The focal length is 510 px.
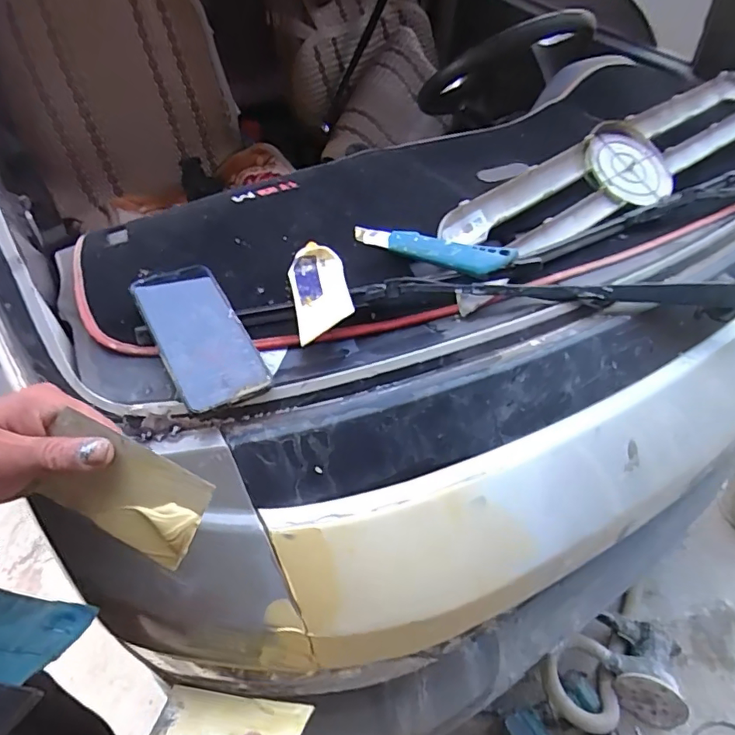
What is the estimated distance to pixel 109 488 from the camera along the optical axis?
1.135ft

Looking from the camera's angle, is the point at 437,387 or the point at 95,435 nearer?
the point at 95,435

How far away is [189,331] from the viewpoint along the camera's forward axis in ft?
1.54

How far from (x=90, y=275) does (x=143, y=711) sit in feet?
3.49

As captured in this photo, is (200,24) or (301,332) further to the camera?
(200,24)

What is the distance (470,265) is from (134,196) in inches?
42.61

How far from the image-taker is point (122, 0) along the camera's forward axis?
1179 millimetres

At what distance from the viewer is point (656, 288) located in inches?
22.66

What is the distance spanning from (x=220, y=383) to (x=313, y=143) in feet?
3.48

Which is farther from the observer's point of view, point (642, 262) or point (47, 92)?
point (47, 92)

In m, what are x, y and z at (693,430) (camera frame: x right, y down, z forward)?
(0.396, 0.076, 0.622)

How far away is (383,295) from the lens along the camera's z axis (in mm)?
516

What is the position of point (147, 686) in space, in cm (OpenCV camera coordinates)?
(-50.4, 73.0, 116.9)

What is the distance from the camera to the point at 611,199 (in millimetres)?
711

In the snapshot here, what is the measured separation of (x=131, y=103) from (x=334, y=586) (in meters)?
1.28

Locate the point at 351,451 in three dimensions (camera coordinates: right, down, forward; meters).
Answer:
(-0.015, 0.077, 0.470)

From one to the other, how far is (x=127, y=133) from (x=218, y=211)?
825mm

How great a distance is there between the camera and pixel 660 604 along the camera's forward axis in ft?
4.37

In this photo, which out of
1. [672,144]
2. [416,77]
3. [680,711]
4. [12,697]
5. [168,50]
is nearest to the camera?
[12,697]

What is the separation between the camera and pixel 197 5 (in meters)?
1.32

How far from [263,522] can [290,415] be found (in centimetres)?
9.6

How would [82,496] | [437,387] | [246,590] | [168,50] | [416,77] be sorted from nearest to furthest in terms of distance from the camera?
[82,496], [246,590], [437,387], [168,50], [416,77]

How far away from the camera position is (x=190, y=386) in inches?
17.06
